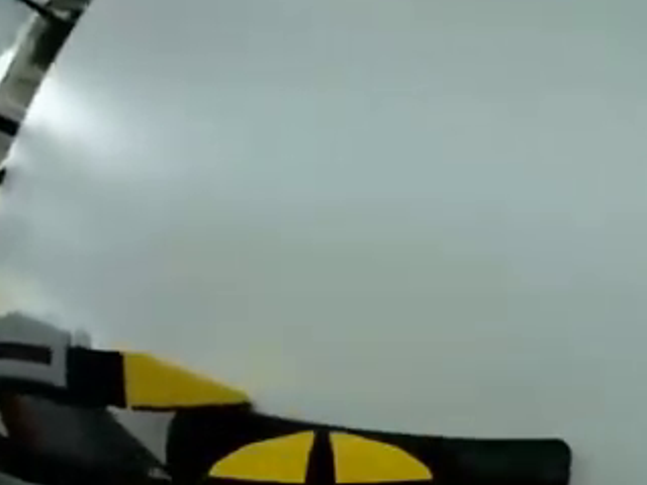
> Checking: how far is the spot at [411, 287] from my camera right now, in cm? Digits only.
14.3
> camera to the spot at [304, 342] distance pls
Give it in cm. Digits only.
15.9
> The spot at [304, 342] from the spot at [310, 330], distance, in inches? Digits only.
0.2
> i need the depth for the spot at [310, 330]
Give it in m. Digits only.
0.159
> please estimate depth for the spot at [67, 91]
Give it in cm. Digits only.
49.0
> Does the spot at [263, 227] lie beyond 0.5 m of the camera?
No.
